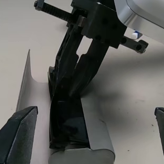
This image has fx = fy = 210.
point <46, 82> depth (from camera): 30.9 cm
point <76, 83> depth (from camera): 22.2 cm
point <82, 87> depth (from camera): 22.4 cm
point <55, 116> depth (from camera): 20.5 cm
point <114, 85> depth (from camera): 28.9 cm
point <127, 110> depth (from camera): 24.3 cm
